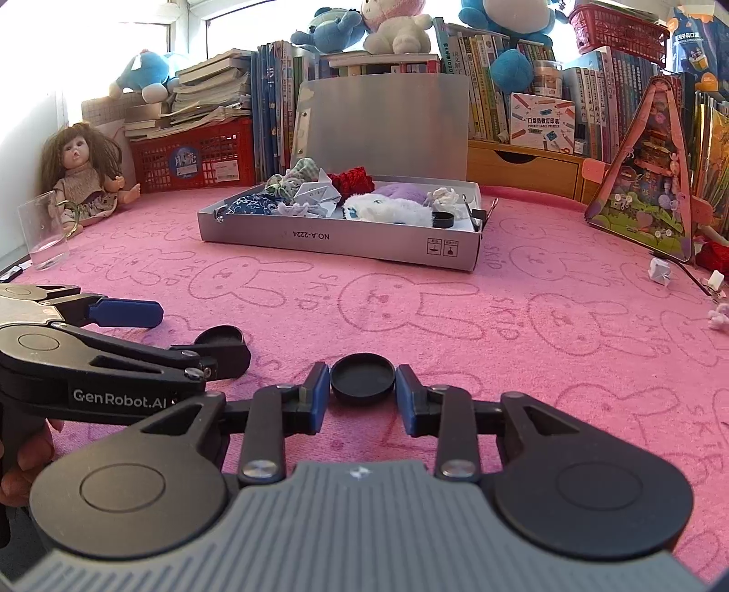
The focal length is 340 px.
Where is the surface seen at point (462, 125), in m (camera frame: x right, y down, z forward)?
(0.163, -0.261, 0.481)

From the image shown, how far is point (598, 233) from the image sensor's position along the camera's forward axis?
38.0 centimetres

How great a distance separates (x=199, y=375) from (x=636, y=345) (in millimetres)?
265

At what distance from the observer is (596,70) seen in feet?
1.278

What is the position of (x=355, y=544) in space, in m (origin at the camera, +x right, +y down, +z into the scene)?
(-0.001, 0.037, 0.039)

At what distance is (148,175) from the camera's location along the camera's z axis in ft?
2.262

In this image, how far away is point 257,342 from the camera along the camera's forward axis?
200 mm

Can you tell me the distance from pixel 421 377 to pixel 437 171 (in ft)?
1.384

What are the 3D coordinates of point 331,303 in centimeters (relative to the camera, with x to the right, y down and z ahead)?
(-2.0, 1.0, 23.7)

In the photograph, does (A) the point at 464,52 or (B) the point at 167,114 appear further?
(B) the point at 167,114

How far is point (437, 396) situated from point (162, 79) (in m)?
0.835

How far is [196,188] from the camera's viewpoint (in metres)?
0.667

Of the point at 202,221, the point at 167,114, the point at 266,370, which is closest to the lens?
the point at 266,370

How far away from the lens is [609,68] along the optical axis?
0.376 meters

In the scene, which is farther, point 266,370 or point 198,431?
point 266,370

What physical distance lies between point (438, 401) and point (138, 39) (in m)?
1.072

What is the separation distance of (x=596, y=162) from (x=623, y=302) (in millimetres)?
289

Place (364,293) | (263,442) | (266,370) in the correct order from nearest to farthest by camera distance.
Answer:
1. (263,442)
2. (266,370)
3. (364,293)

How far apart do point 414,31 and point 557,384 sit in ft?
2.078

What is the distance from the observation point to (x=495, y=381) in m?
0.168

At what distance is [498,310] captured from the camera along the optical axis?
8.94 inches

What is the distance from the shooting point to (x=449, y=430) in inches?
2.81
